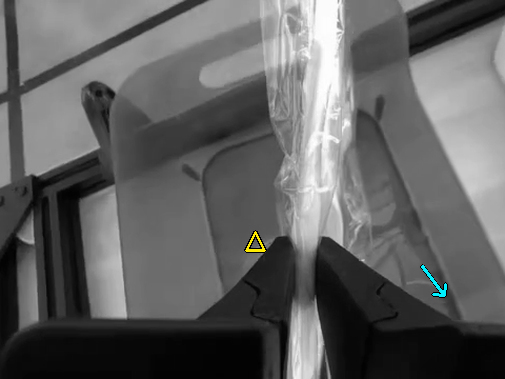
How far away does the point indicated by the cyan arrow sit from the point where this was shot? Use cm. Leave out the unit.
17.0
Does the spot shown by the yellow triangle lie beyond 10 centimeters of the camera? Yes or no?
Yes
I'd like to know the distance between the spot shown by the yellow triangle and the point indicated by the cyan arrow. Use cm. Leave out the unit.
10.7
